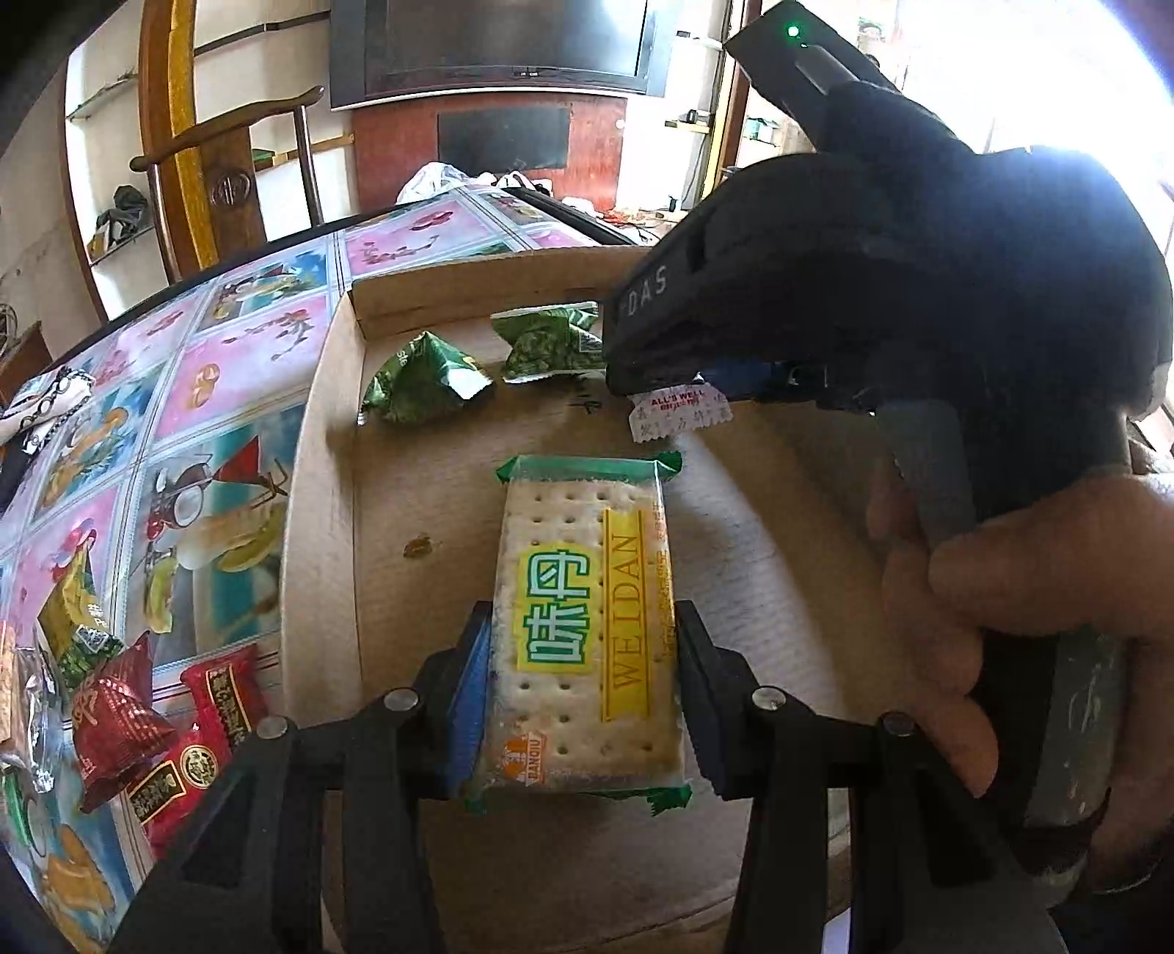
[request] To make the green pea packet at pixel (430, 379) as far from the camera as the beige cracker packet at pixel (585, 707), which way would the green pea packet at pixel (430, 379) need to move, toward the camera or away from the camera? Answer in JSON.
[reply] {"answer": "toward the camera"}
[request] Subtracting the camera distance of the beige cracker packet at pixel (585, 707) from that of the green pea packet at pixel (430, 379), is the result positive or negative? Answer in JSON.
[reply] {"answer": "positive"}
